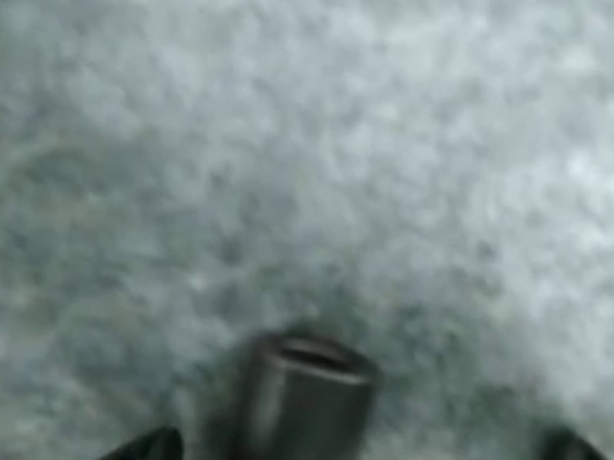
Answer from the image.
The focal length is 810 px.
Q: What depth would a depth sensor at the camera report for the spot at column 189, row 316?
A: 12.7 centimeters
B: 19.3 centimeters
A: A: 12.7 centimeters
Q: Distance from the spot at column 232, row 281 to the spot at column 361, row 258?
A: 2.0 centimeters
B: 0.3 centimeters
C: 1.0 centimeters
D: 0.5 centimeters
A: A: 2.0 centimeters
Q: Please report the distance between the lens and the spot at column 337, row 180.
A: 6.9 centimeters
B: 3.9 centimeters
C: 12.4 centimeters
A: C: 12.4 centimeters
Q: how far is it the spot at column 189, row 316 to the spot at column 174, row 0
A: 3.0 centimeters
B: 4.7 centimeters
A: B: 4.7 centimeters
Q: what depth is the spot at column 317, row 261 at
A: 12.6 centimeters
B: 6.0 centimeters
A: A: 12.6 centimeters
